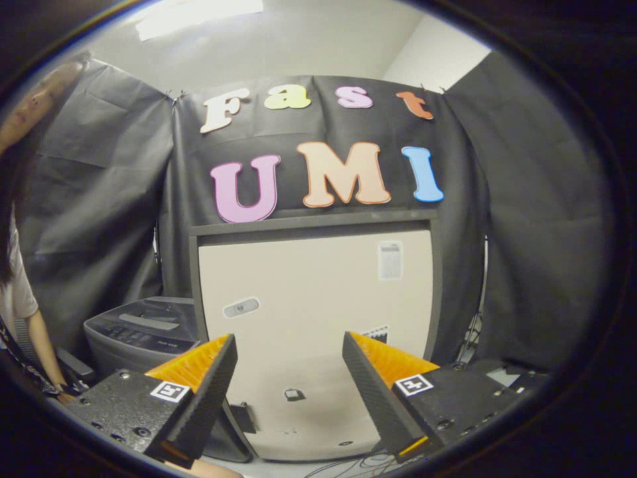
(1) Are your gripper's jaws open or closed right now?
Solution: Your gripper is open, with a wide gap between the jaws.
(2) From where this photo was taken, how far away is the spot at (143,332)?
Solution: 31.0 centimetres.
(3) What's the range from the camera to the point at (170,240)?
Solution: 71.5 centimetres.
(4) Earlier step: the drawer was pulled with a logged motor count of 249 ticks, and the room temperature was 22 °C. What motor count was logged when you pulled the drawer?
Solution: 249 ticks
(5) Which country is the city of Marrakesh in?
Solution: Marrakesh is in Morocco.
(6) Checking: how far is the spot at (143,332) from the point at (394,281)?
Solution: 49.7 centimetres.
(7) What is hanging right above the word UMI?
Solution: The word Fast is above it, in colourful letters.
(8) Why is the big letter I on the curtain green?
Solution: It's blue, not green.
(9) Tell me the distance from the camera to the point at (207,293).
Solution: 24.8 centimetres.
